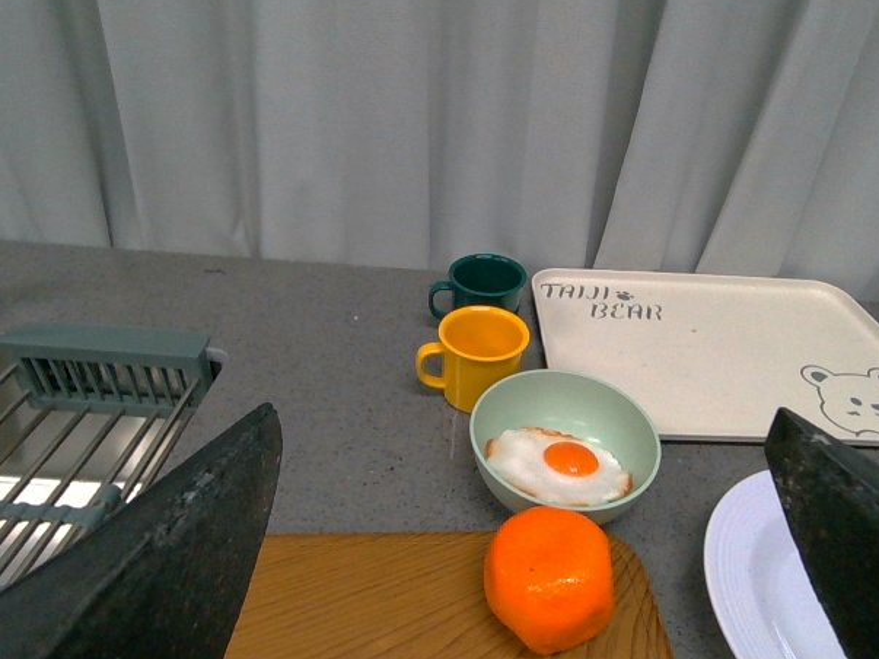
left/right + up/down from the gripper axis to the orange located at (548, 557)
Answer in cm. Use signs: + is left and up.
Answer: [-3.5, -20.0]
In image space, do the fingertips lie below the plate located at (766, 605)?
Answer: no
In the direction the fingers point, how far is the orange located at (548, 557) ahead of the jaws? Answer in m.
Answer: 0.127
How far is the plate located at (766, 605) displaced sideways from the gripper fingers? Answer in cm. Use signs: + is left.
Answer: -17.2
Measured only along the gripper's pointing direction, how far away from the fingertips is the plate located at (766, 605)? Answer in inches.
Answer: 5.3
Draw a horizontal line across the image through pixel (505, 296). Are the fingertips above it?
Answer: no
